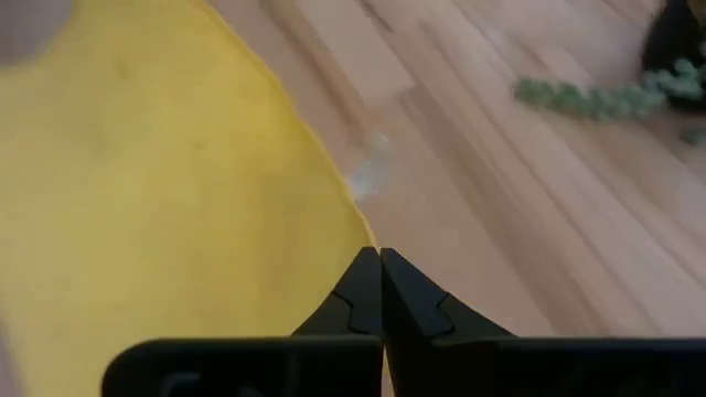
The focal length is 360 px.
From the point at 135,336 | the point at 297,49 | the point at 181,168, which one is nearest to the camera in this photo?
the point at 135,336

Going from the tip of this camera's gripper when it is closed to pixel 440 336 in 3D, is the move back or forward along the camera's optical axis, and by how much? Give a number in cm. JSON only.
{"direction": "back", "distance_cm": 5.0}

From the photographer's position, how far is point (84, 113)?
23.7 centimetres

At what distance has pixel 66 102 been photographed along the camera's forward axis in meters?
0.240

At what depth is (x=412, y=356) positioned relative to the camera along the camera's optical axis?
0.071 m

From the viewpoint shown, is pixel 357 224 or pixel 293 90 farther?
pixel 293 90

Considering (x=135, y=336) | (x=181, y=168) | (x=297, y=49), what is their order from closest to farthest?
(x=135, y=336) → (x=181, y=168) → (x=297, y=49)

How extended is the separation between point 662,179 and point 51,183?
391 mm

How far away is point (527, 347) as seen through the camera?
0.036 meters

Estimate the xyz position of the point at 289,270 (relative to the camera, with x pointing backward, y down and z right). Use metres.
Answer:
(-0.200, 0.039, -0.036)

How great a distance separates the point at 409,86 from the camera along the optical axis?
260 millimetres

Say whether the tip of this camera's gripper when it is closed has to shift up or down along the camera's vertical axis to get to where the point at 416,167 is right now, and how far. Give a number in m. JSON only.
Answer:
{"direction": "up", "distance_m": 0.040}

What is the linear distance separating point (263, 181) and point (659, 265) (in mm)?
244

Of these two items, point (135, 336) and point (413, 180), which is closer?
point (135, 336)

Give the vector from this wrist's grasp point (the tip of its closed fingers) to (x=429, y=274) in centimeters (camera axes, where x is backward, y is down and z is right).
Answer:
(-9.7, 2.4, 3.3)

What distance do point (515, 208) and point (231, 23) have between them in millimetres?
255

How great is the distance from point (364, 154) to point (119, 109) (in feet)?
0.548

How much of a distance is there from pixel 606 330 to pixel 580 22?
239 mm

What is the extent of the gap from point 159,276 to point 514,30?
30.9 centimetres

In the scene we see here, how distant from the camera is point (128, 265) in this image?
0.662ft

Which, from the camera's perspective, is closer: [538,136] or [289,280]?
[289,280]

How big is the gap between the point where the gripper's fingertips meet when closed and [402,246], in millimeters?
105

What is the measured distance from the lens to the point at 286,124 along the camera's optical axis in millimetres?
238

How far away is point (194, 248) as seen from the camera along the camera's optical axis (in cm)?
20.5

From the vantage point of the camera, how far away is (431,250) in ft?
0.695

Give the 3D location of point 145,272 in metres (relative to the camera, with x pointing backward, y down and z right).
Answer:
(-0.200, 0.041, -0.118)

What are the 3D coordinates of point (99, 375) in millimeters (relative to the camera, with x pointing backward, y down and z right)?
(-180, 89, -130)
